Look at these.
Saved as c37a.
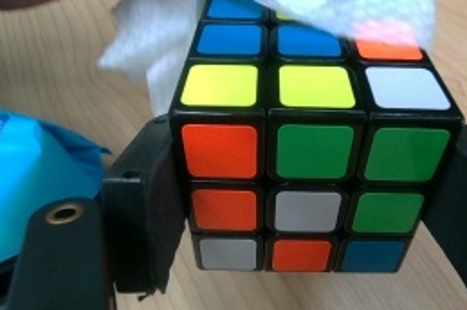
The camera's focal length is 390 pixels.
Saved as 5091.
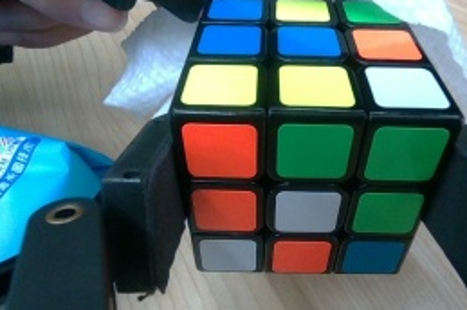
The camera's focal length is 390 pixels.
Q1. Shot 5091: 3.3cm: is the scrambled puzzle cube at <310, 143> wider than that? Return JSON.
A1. {"estimate": true}

